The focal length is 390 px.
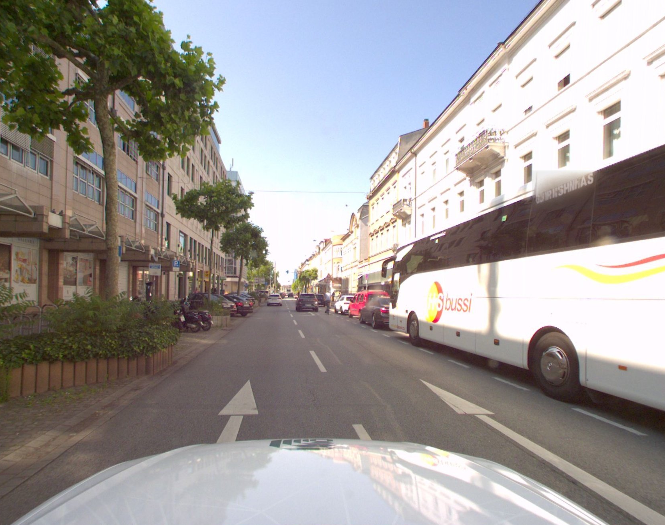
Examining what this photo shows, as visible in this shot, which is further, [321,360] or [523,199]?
[321,360]

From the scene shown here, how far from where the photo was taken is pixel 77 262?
68.9ft

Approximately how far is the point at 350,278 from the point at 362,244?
332 inches

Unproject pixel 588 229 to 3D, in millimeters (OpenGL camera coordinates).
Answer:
(3440, 421, -5690)

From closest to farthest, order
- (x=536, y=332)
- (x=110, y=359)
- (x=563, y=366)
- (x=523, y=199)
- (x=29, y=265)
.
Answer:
(x=563, y=366) < (x=110, y=359) < (x=536, y=332) < (x=523, y=199) < (x=29, y=265)

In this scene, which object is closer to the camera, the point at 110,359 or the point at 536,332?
the point at 110,359

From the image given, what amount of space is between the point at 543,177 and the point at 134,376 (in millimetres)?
7940

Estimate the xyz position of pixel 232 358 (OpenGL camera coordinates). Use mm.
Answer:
(-2418, -2284, -8979)

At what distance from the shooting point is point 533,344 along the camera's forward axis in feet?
22.3

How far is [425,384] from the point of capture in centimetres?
656

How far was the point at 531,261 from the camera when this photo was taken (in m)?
6.85

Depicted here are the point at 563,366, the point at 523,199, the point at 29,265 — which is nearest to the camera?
the point at 563,366

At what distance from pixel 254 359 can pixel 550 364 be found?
19.3 ft

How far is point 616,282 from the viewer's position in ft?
17.1

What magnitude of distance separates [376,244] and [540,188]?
144 feet

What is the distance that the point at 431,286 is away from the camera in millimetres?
10936

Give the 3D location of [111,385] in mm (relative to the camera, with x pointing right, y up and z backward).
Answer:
(-3775, -2060, -6139)

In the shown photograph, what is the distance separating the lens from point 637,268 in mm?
4955

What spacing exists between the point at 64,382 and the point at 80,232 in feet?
40.2

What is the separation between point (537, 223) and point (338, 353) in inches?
210

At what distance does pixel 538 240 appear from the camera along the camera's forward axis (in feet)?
22.3

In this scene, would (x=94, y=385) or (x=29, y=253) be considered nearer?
(x=94, y=385)

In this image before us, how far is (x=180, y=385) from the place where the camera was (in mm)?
6246
